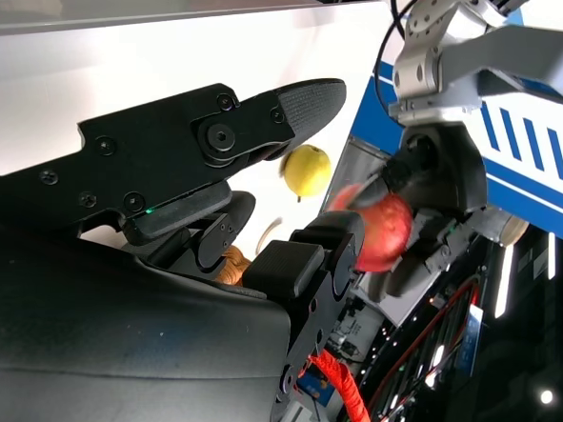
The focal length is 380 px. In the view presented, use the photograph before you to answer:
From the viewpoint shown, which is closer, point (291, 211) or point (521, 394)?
point (291, 211)

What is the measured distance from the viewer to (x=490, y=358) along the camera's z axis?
13.033ft

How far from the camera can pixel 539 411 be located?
3080 millimetres

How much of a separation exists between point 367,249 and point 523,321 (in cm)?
448.2

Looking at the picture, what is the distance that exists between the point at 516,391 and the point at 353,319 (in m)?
2.052

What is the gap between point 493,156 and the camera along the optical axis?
116.5cm

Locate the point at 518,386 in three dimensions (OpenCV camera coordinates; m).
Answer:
(2.234, 1.653, 3.430)

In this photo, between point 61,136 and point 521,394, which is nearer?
point 61,136

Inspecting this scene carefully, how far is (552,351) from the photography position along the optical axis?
332.8 cm

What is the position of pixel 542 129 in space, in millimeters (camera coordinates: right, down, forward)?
(734, -231, 1027)

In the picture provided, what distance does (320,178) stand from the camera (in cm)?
47.7

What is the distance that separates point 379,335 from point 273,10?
529.7 centimetres

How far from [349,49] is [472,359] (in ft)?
15.114

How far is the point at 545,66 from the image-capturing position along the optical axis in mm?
229

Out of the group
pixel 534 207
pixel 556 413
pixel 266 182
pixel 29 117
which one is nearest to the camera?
pixel 29 117

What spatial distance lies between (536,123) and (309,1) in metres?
0.930

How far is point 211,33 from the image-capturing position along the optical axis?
0.275m

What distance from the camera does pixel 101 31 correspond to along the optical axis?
0.203m

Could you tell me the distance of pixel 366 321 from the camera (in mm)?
5065

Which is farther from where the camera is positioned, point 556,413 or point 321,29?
point 556,413

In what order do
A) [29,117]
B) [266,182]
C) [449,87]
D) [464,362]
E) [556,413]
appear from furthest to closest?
[464,362] → [556,413] → [266,182] → [449,87] → [29,117]

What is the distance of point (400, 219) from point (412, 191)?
4.5 cm

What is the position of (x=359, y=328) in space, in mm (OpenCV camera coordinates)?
(1060, 1589, 5054)
